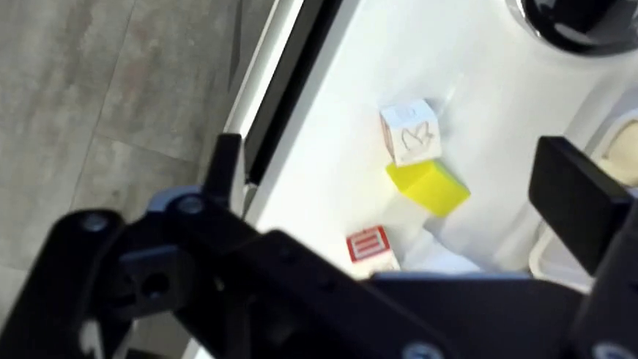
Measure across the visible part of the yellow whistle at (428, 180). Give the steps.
Physical size ≈ 3.2 cm
Edges: (411, 199), (443, 165)
Size in the image = √((443 - 411)² + (199 - 165)²) = 47 px
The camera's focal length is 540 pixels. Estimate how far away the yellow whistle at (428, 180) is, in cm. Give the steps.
Distance = focal length · physical size / size in the image = 540 · 3.2 / 47 = 36.8 cm
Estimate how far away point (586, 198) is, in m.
0.13
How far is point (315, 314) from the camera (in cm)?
7.8
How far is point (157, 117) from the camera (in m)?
1.28
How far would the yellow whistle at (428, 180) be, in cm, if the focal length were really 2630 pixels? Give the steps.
Distance = focal length · physical size / size in the image = 2630 · 3.2 / 47 = 179.1 cm
